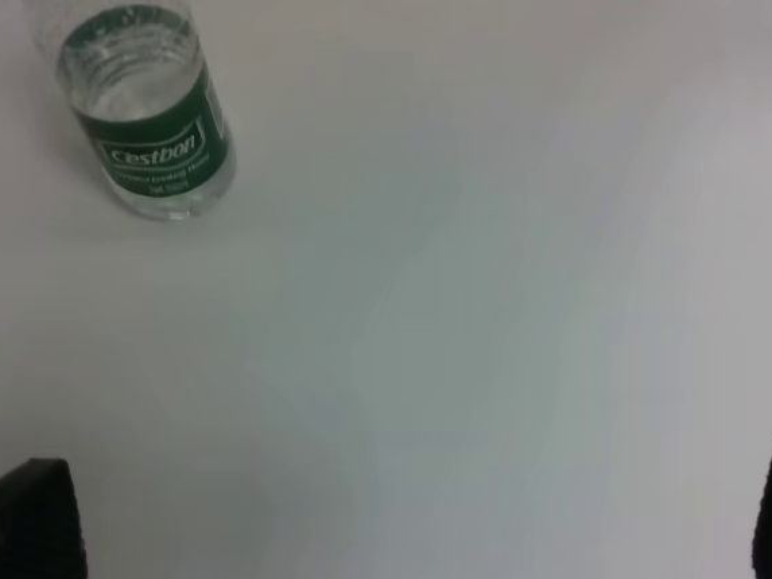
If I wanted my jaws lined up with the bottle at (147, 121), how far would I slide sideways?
From here, 92 millimeters left.

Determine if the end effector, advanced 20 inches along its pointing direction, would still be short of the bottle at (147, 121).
No

